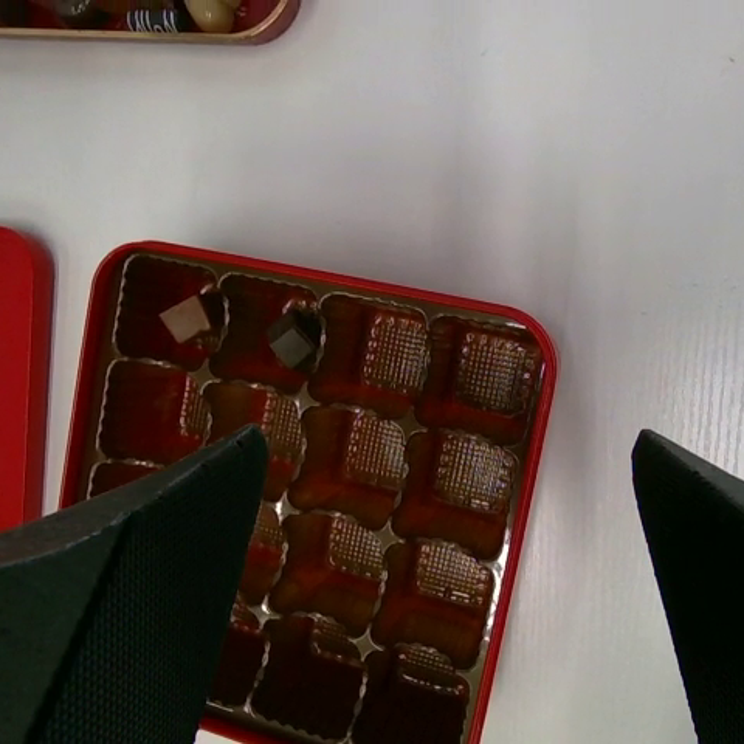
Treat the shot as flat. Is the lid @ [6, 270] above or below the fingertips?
The lid @ [6, 270] appears above the fingertips in the shot.
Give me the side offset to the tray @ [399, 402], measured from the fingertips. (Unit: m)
Relative to the jaws, the side-to-side position of the tray @ [399, 402] is 0.021 meters left.
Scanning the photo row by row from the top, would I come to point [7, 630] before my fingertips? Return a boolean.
False.
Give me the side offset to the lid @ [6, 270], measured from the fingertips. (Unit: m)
Relative to the jaws, the side-to-side position of the lid @ [6, 270] is 0.223 meters left.
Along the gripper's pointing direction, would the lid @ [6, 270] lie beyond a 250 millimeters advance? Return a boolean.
false
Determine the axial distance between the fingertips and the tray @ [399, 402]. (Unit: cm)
The approach depth from the fingertips to the tray @ [399, 402] is about 6.7 centimeters.
